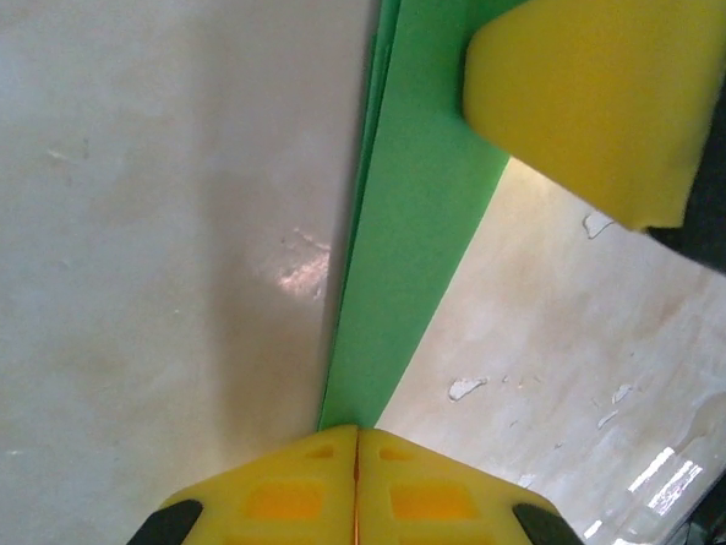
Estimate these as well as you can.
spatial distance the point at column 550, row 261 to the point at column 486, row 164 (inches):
1.4
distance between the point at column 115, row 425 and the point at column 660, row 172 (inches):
3.0
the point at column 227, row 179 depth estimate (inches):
2.5
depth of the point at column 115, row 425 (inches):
2.6
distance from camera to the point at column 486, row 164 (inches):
3.5
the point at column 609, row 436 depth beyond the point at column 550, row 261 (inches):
2.2
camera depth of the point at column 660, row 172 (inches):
2.1
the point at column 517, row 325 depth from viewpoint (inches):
4.4
